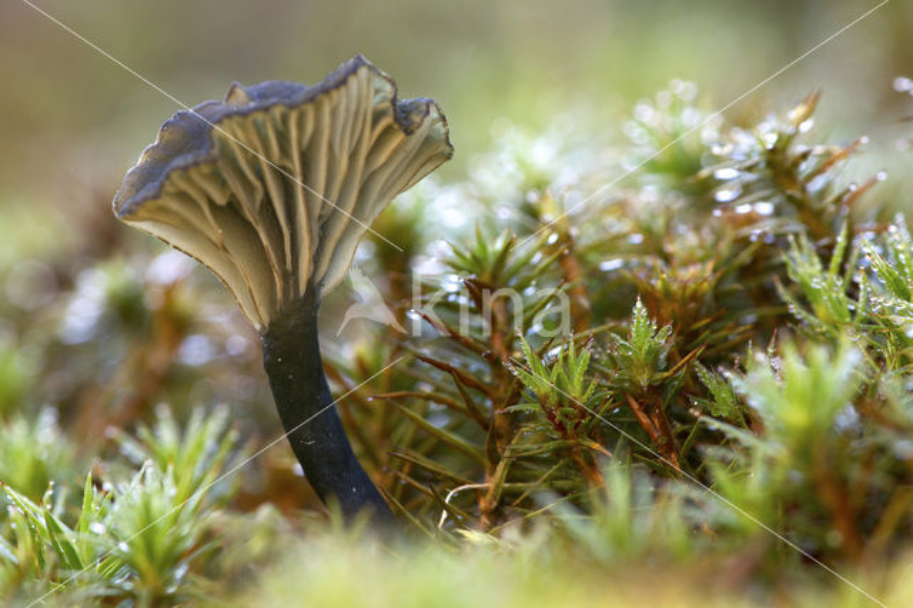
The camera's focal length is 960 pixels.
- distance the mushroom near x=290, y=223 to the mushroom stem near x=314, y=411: 1.3 cm
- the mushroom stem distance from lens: 6.4 cm
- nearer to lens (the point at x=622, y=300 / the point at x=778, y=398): the point at x=778, y=398
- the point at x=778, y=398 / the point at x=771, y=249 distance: 2.7 cm
